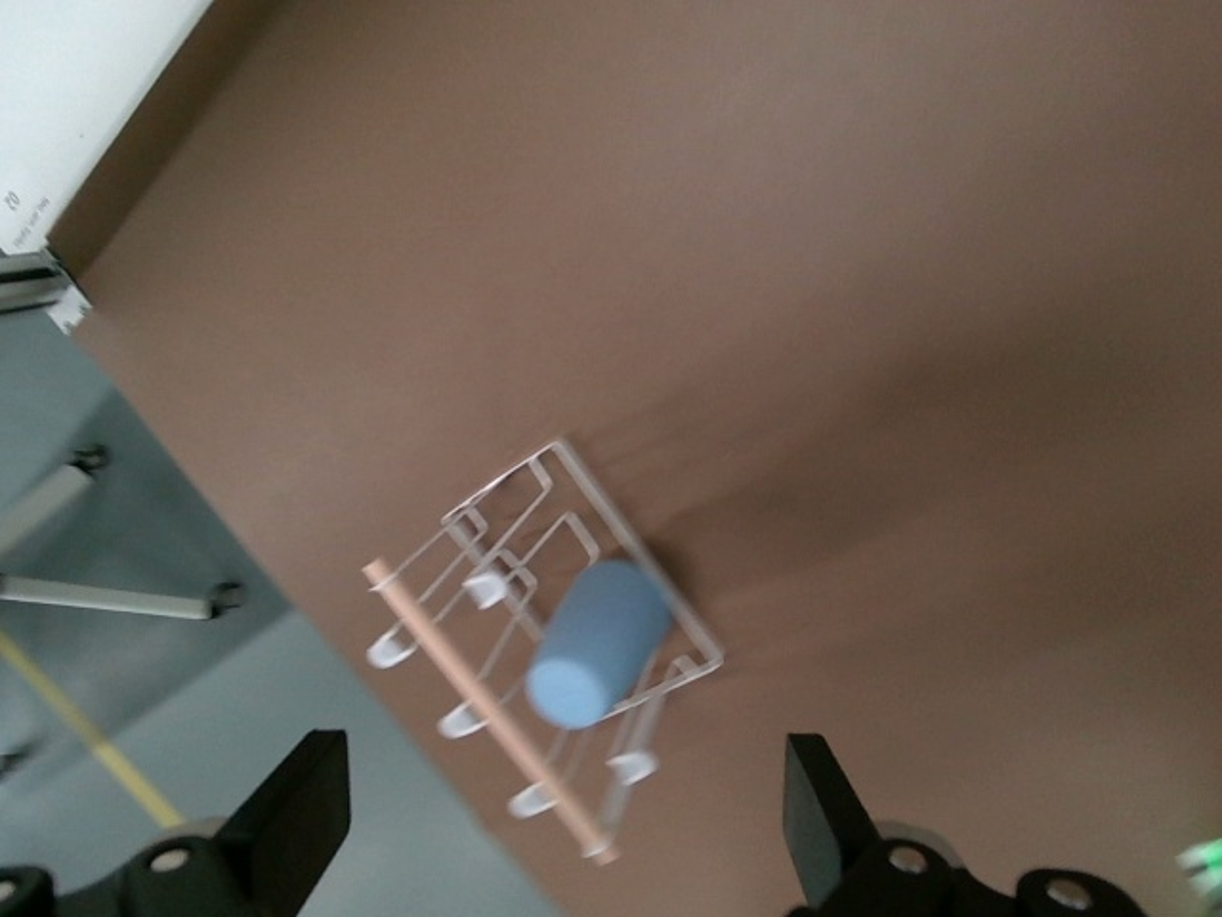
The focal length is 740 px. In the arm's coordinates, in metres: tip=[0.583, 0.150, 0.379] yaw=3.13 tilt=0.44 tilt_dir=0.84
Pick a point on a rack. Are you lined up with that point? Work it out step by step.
Rack: at (571, 459)
Where the gripper would land: (768, 338)
Error right in the image ≈ -0.143 m
Error up in the image ≈ -0.101 m
Image right, in the arm's axes = (cos(yaw), sin(yaw)) = (cos(3.13), sin(3.13)) = (-1.000, 0.012)
Image up, in the arm's axes = (-sin(yaw), cos(yaw)) = (-0.012, -1.000)
Move = error right × image right + error up × image up = -0.143 × (-1.000, 0.012) + (-0.101) × (-0.012, -1.000) = (0.144, 0.099) m
Goal = tip + move = (0.583, 0.150) + (0.144, 0.099) = (0.727, 0.249) m
Length of the move = √(0.144² + 0.099²) = 0.175 m
Lined up (within 0.02 m)? 0.175 ≥ 0.02, so no
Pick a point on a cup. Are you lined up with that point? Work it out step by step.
Cup: at (602, 640)
Where the gripper would land: (768, 338)
Error right in the image ≈ -0.086 m
Error up in the image ≈ -0.183 m
Image right, in the arm's axes = (cos(yaw), sin(yaw)) = (cos(3.13), sin(3.13)) = (-1.000, 0.012)
Image up, in the arm's axes = (-sin(yaw), cos(yaw)) = (-0.012, -1.000)
Move = error right × image right + error up × image up = -0.086 × (-1.000, 0.012) + (-0.183) × (-0.012, -1.000) = (0.088, 0.182) m
Goal = tip + move = (0.583, 0.150) + (0.088, 0.182) = (0.671, 0.332) m
Length of the move = √(0.088² + 0.182²) = 0.202 m
Lined up (within 0.02 m)? 0.202 ≥ 0.02, so no
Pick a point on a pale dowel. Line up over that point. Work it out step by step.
Pale dowel: at (476, 696)
Where the gripper would land: (768, 338)
Error right in the image ≈ -0.145 m
Error up in the image ≈ -0.187 m
Image right, in the arm's axes = (cos(yaw), sin(yaw)) = (cos(3.13), sin(3.13)) = (-1.000, 0.012)
Image up, in the arm's axes = (-sin(yaw), cos(yaw)) = (-0.012, -1.000)
Move = error right × image right + error up × image up = -0.145 × (-1.000, 0.012) + (-0.187) × (-0.012, -1.000) = (0.147, 0.185) m
Goal = tip + move = (0.583, 0.150) + (0.147, 0.185) = (0.730, 0.335) m
Length of the move = √(0.147² + 0.185²) = 0.236 m
Lined up already (within 0.02 m)? 0.236 ≥ 0.02, so no
